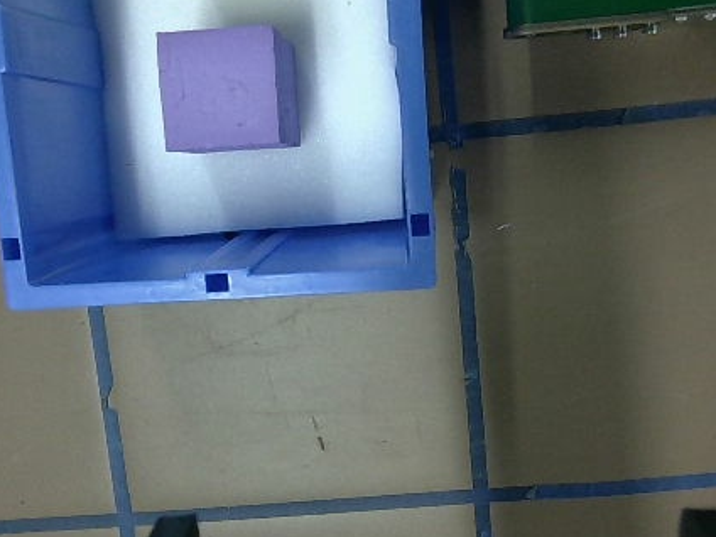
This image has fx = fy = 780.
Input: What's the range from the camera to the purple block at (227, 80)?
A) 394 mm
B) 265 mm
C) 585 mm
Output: A
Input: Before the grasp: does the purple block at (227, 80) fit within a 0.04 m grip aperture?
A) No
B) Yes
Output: A
